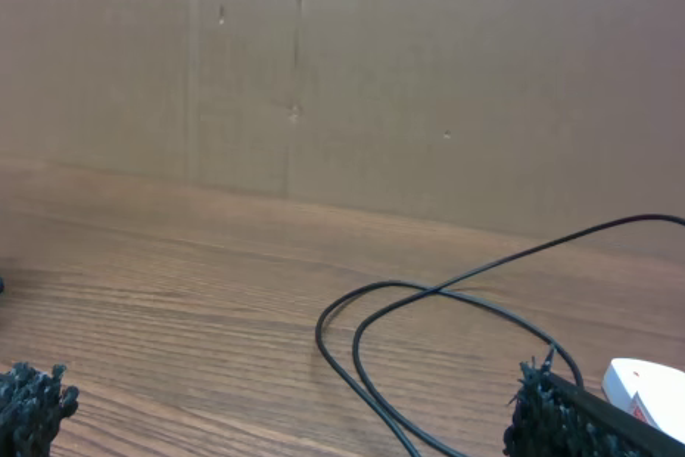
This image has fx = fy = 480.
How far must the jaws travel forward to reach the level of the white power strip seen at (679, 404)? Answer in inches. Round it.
5 in.
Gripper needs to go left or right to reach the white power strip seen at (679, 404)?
Right.
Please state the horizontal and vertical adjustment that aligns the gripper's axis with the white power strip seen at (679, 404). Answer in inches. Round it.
9 in to the right / 6 in down.
